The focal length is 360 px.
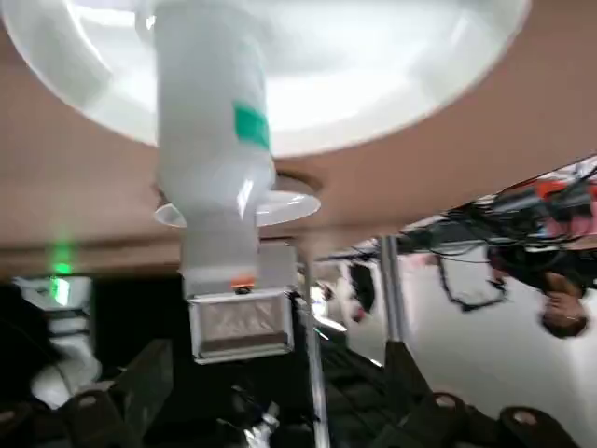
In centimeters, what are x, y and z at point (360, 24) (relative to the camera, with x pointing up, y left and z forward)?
(8.0, -2.4, 14.1)

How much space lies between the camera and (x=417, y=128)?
271 mm

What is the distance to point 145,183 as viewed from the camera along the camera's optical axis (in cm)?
33.7

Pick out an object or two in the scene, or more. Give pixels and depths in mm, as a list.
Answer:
- hydrogen peroxide (211, 150): 131 mm

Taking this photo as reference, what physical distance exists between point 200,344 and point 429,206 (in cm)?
66.3

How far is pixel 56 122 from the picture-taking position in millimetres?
208

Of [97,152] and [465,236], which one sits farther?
[465,236]

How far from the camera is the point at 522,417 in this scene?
8.8 cm

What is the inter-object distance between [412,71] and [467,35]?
32mm

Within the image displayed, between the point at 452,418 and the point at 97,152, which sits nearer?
the point at 452,418

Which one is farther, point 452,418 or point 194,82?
point 194,82

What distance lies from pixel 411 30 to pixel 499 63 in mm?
76

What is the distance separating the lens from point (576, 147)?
1.180 feet

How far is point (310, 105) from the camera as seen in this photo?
7.99 inches

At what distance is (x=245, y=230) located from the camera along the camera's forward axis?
0.465ft

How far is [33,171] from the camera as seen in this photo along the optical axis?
277 mm

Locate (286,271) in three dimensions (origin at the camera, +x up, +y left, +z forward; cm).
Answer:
(-9.3, 2.9, 80.6)

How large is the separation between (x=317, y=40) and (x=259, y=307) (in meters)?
0.880
